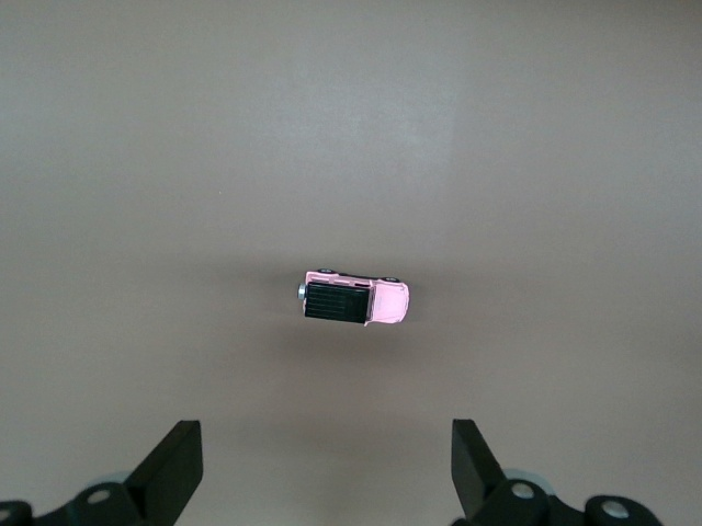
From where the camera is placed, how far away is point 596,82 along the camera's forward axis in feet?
1.592

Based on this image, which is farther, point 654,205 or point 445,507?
point 445,507

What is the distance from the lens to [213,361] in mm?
552

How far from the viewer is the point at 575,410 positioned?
0.561 metres

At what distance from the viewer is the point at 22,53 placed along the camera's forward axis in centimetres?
48.4

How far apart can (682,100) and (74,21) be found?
0.702 m

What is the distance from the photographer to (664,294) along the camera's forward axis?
53.1 centimetres

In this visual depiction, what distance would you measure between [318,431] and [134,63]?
507 millimetres

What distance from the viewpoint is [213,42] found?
0.480m

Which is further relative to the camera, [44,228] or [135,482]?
[44,228]

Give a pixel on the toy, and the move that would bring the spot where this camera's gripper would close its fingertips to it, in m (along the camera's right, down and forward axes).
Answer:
(355, 301), offset (0.012, -0.023, 0.322)

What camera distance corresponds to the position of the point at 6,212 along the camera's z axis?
518 millimetres

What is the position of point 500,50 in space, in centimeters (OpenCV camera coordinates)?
(16.6, -24.7, 48.0)

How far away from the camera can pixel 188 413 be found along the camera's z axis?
565mm

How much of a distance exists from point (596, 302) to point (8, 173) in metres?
0.741

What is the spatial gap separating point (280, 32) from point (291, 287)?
29.7cm

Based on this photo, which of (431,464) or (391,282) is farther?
(431,464)

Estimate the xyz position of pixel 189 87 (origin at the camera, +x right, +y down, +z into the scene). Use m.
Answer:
(-0.191, -0.210, 0.489)
